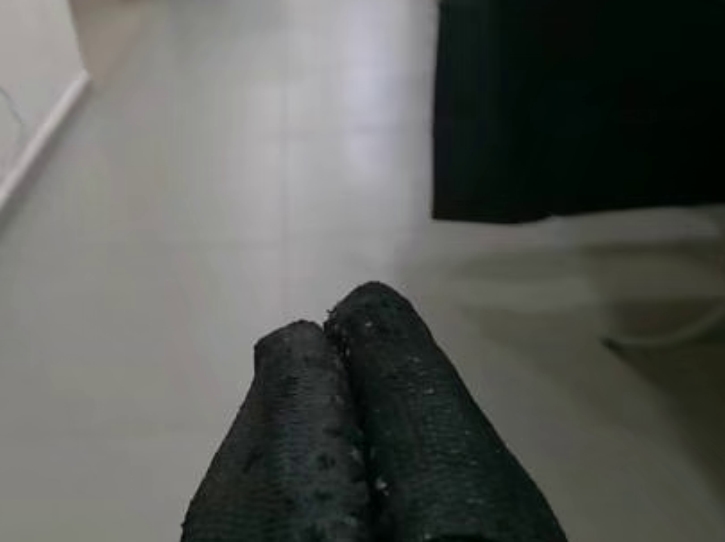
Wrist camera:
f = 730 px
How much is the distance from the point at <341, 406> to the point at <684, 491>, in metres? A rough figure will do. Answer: Best guess: 1.01 metres.
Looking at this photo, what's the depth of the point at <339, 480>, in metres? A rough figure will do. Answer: About 0.06 metres.
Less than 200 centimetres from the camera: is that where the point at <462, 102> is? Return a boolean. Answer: True
